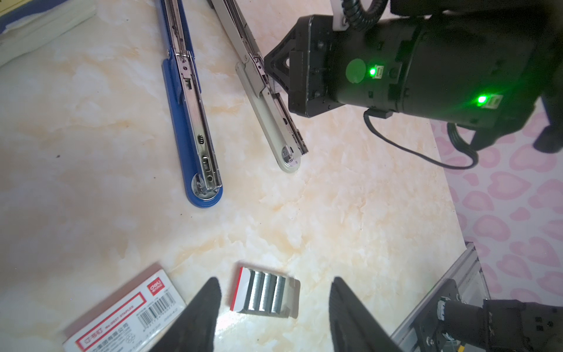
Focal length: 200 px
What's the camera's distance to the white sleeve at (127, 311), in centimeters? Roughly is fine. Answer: It's 15 centimeters away.
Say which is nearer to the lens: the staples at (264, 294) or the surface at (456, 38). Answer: It looks like the surface at (456, 38) is nearer.
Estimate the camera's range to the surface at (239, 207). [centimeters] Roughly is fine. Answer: 23 centimeters, roughly.
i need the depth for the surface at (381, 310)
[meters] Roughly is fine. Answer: About 0.32 meters.
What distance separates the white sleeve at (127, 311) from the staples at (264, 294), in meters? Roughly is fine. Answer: 0.12 meters or so.
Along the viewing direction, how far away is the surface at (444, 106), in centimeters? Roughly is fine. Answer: It's roughly 11 centimeters from the lens.
